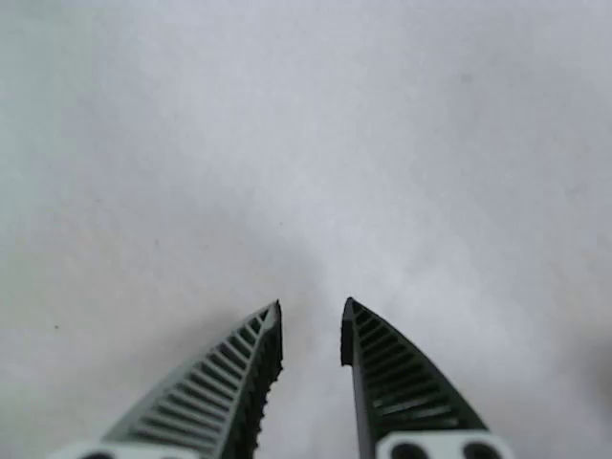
Where along the depth axis is point (275,163), counting from the camera? Tell me briefly.
The camera sees point (275,163) at a depth of 0.15 m.
How far away does point (415,323) sit from the point where this was shot? Tell me briefly.
From the lens, point (415,323) is about 0.15 m away.
Give an estimate of the distance between point (248,151) and point (275,163). Tell me briefly.
The distance from point (248,151) to point (275,163) is 0.01 m.
Report the depth value at point (311,216). Tell me briefly.
The distance from the camera to point (311,216) is 0.15 m.
Along the viewing direction, how far away is point (248,151)? Tell me briefly.
From the viewpoint of this photo, point (248,151) is 0.15 m away.
Guess how far point (394,300) is from the lens. Tell me briefly.
Point (394,300) sits 0.15 m from the camera.
For this image, determine the depth of point (172,53). Tell me briefly.
Relative to the camera, point (172,53) sits at a depth of 0.15 m.
